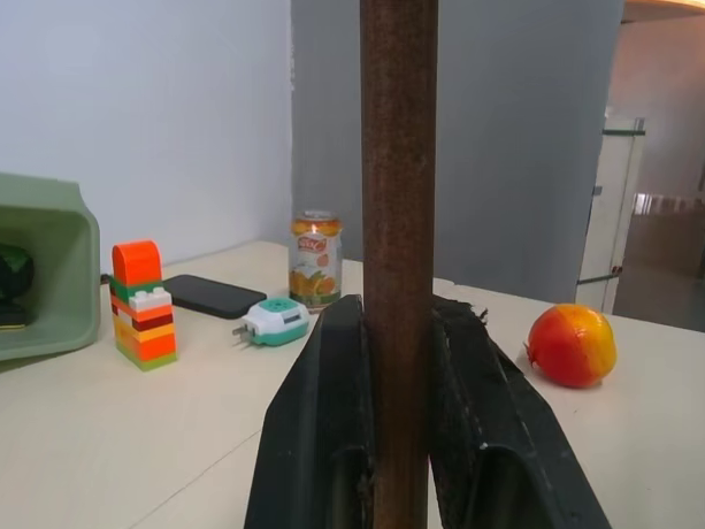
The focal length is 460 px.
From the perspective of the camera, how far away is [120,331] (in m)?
0.425

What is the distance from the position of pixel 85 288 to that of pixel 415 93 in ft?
1.579

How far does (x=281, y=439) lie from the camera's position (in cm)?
6.3

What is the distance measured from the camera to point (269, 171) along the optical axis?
856 millimetres

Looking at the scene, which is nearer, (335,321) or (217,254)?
(335,321)

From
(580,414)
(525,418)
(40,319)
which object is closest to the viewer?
(525,418)

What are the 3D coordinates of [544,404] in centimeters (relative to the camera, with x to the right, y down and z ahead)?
(2.8, 2.0, 6.6)

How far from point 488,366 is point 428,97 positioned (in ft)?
0.142

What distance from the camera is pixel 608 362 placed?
0.392m

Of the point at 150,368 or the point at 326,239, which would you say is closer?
the point at 150,368

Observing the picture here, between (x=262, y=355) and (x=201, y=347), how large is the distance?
6.5 cm

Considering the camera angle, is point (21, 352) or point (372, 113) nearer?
point (372, 113)

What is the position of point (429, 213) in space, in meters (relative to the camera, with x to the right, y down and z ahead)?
(0.012, -0.008, 0.073)

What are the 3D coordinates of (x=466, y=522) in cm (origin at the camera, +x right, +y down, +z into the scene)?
(1.6, 3.7, 6.5)

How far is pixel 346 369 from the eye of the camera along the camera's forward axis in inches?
2.82

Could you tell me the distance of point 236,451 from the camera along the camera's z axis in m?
0.314

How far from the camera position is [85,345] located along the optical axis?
0.440m

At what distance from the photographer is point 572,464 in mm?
60

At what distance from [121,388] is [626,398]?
0.436m

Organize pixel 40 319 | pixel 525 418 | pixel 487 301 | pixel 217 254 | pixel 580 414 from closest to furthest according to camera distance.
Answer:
pixel 525 418 → pixel 580 414 → pixel 40 319 → pixel 487 301 → pixel 217 254

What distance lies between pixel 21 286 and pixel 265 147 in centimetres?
47.9

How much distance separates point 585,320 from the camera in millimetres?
395

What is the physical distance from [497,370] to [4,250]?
1.782 ft
